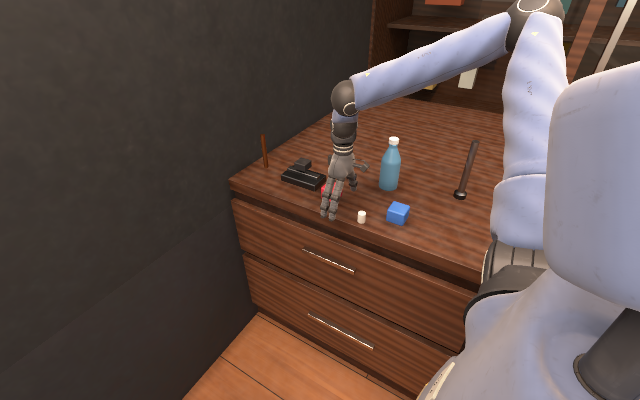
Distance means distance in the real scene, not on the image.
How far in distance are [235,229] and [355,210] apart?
594 millimetres

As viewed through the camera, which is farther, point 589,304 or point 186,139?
point 186,139

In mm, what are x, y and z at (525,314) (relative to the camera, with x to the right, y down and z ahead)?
(196, 109, 309)

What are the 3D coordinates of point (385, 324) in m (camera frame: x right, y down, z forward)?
(0.249, 0.474, 1.232)

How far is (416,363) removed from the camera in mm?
1251

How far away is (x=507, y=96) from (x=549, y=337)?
49.5 cm

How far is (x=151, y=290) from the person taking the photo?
1.13m

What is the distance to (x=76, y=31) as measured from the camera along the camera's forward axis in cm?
72.7

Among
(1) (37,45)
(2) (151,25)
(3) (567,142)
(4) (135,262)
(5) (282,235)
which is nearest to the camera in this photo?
(3) (567,142)

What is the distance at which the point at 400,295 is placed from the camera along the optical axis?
110.0 centimetres

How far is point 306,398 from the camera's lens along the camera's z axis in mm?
1467

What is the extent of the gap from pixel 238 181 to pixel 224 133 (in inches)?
7.60

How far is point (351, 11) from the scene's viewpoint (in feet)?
5.67

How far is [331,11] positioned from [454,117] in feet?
2.81

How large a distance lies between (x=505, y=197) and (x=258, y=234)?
102.2 cm

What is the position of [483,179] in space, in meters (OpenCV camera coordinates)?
(0.644, -0.081, 1.274)

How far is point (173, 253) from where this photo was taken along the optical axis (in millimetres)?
1166

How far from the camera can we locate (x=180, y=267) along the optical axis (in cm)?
121.6

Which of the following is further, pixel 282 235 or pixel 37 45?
pixel 282 235

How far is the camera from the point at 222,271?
144.2cm

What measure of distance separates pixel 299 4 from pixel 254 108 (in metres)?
0.48

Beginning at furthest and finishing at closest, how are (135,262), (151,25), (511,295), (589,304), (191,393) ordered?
(191,393)
(135,262)
(151,25)
(511,295)
(589,304)

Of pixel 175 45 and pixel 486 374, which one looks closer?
pixel 486 374
